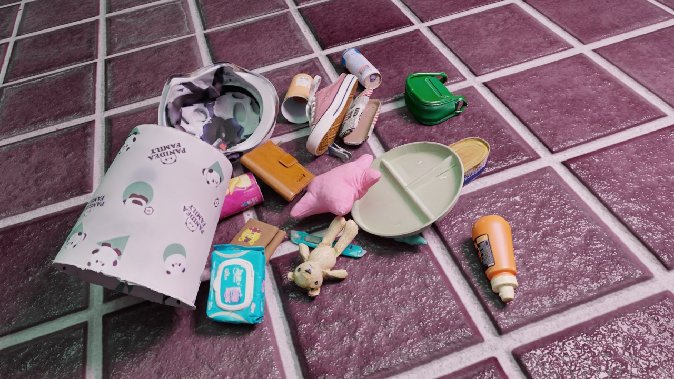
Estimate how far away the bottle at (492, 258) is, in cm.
81.5
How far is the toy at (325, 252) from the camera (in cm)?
85.6
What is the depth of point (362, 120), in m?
1.065
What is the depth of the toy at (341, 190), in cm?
92.0
